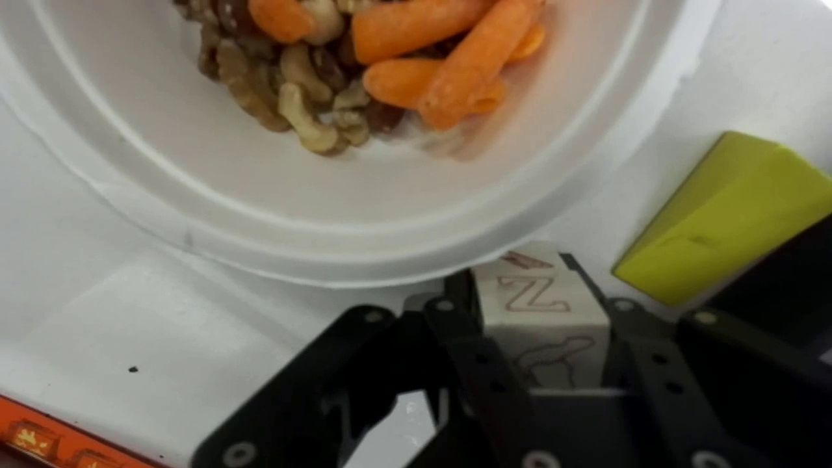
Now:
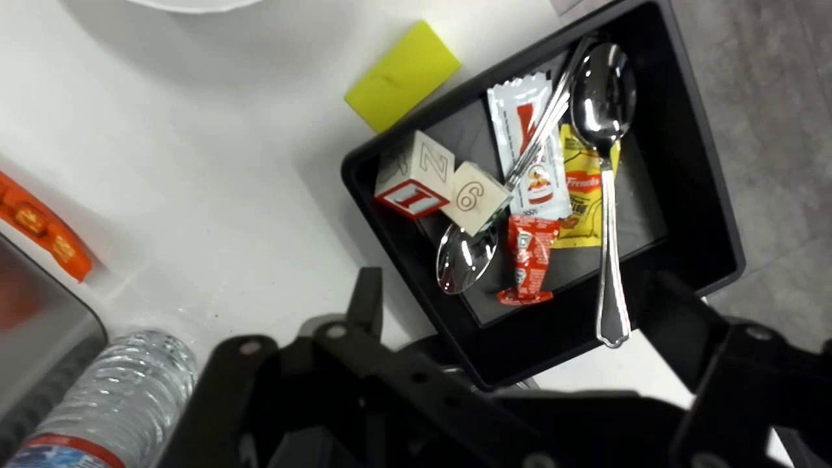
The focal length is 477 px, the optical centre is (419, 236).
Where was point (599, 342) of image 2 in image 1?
out of view
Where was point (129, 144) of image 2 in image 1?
hidden
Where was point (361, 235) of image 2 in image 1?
hidden
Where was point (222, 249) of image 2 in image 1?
out of view
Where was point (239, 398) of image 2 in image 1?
on the gripper
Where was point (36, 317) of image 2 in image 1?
out of view
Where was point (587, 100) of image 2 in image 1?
out of view
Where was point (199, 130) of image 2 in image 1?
hidden
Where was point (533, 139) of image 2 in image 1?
out of view
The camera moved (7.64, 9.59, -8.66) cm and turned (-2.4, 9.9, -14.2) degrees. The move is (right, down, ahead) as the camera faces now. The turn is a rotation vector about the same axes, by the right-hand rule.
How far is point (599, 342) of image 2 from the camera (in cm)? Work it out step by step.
Same point in image 1: out of view, so can't triangulate
Depth by eye ≈ 27.6 cm
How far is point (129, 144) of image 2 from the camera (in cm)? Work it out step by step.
Same point in image 1: hidden, so can't triangulate
Depth by eye ≈ 27.3 cm
